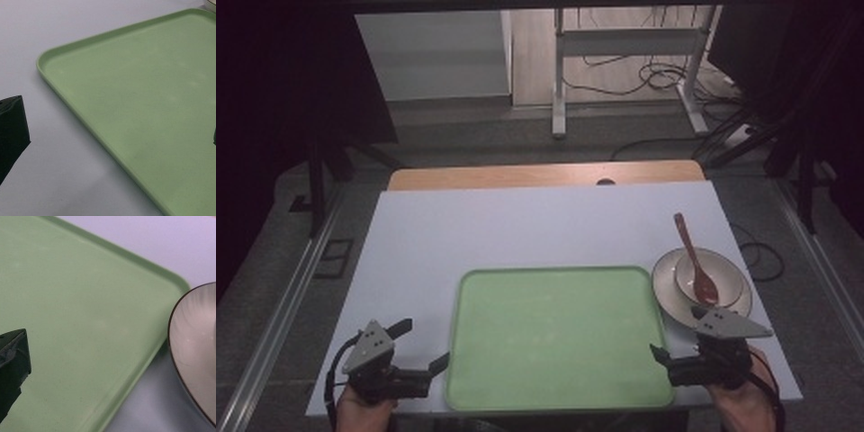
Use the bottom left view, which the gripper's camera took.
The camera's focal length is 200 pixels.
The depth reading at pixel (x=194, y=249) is 31 centimeters.
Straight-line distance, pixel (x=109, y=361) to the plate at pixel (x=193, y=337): 9 centimeters.
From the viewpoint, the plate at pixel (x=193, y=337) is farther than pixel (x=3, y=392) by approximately 12 centimeters.
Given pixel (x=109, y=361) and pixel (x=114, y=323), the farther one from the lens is pixel (x=114, y=323).
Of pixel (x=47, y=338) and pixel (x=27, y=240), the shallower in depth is pixel (x=47, y=338).
